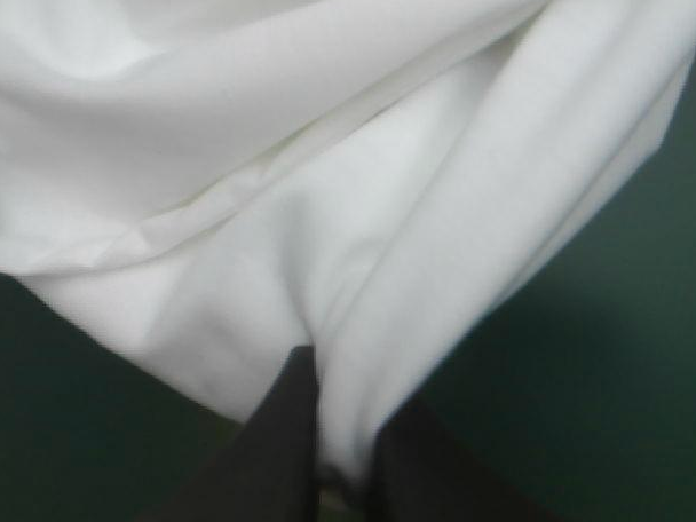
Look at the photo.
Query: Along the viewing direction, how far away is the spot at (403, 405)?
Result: 9.2 centimeters or so.
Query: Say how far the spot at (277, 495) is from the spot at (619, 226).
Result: It's about 11.8 centimeters.
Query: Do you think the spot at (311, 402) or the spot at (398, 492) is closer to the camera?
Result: Pretty sure it's the spot at (398, 492).
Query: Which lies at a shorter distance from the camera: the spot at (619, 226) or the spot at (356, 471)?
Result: The spot at (356, 471) is in front.
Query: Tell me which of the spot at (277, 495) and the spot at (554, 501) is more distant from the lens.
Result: Farther: the spot at (554, 501)
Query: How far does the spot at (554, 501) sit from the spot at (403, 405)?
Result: Around 9.5 centimeters.
